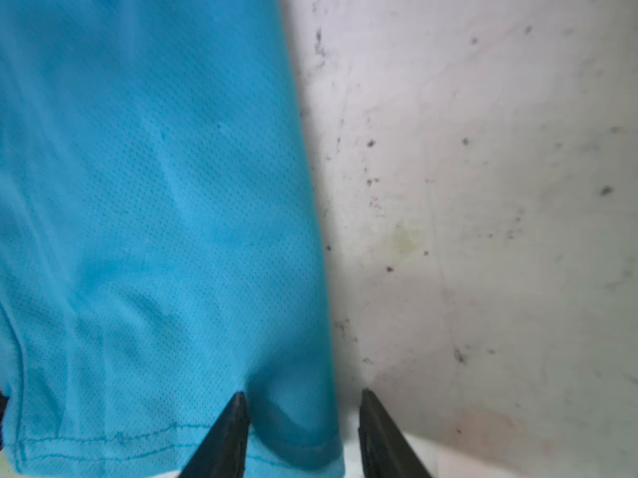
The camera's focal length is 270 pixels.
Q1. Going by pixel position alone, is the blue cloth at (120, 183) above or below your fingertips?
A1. In the 2D image, the blue cloth at (120, 183) is above the fingertips.

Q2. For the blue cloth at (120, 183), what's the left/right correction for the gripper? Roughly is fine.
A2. 6 cm to the left, roughly.

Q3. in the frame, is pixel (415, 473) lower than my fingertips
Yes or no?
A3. Yes.

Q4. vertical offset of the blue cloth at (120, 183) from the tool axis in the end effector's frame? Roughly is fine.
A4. Shift 7 cm up.

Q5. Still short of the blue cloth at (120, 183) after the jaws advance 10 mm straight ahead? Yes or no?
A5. Yes

